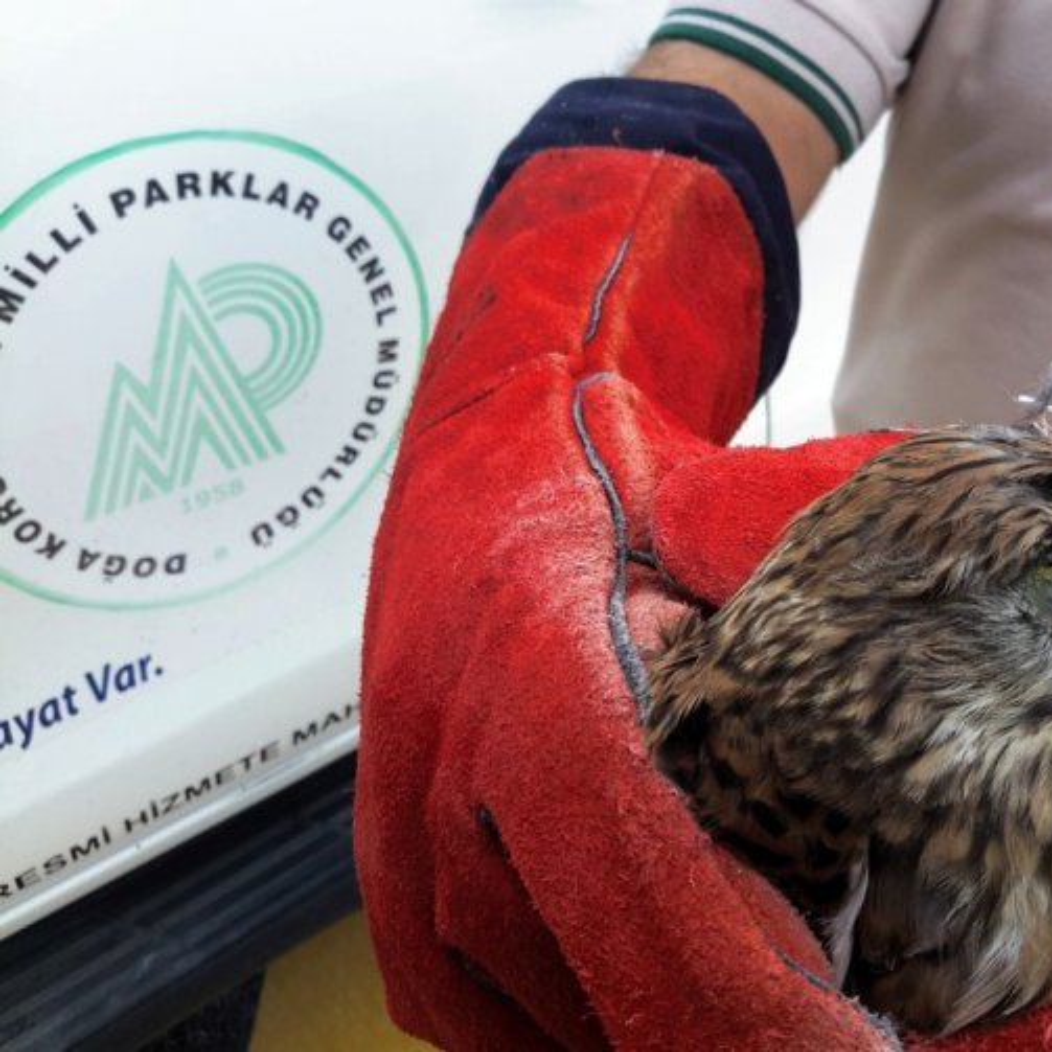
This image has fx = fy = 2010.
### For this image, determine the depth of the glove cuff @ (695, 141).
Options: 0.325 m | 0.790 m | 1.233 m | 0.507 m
0.790 m

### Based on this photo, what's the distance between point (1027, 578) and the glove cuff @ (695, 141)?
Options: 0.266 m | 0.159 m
0.266 m

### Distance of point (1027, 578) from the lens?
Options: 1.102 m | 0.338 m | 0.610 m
0.610 m

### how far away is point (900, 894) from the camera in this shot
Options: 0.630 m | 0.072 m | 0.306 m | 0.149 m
0.630 m

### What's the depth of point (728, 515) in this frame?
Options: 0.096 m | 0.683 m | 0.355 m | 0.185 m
0.683 m

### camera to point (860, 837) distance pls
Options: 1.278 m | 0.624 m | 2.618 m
0.624 m

